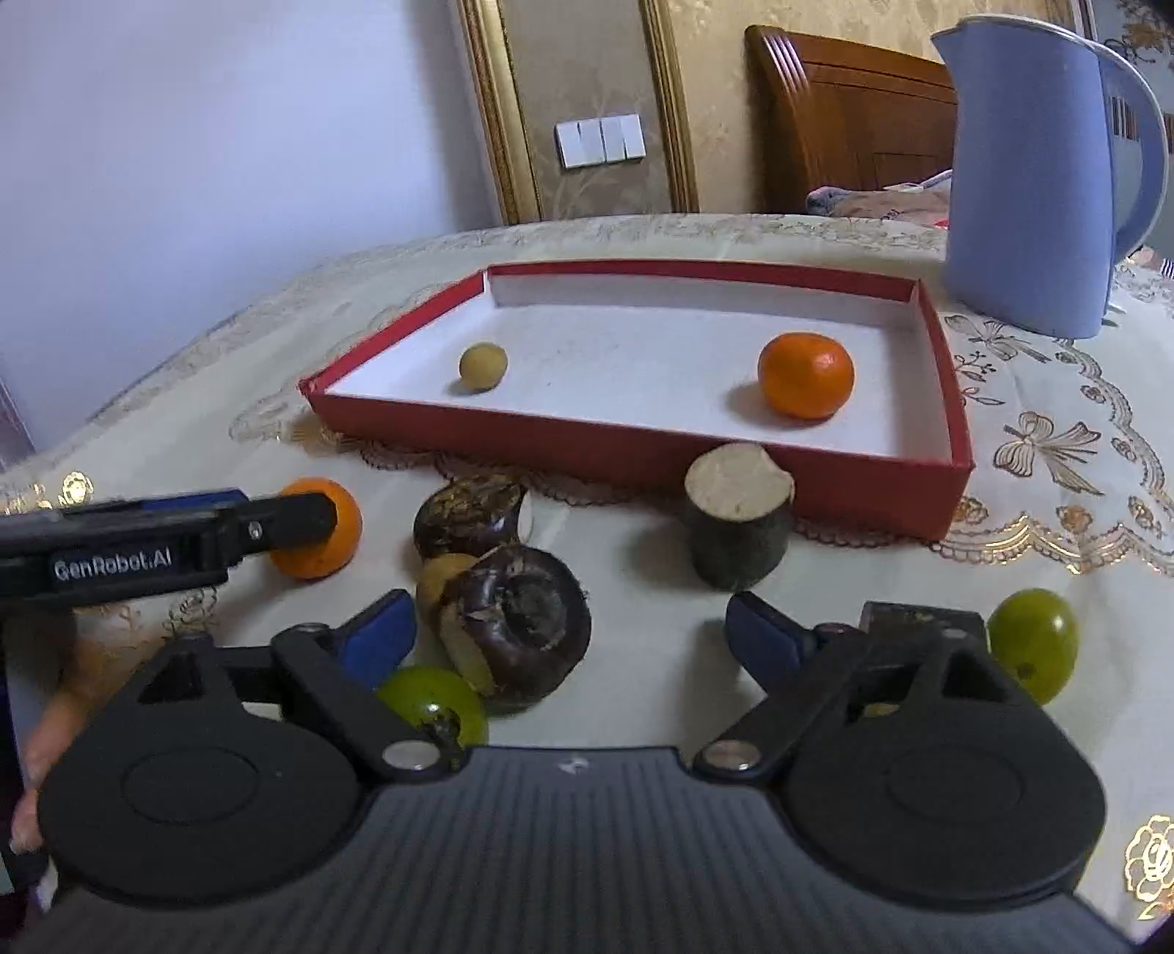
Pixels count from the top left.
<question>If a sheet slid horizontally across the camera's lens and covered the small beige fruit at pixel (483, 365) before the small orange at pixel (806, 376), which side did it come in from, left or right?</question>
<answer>left</answer>
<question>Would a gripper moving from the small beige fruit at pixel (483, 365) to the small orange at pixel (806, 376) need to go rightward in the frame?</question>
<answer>yes</answer>
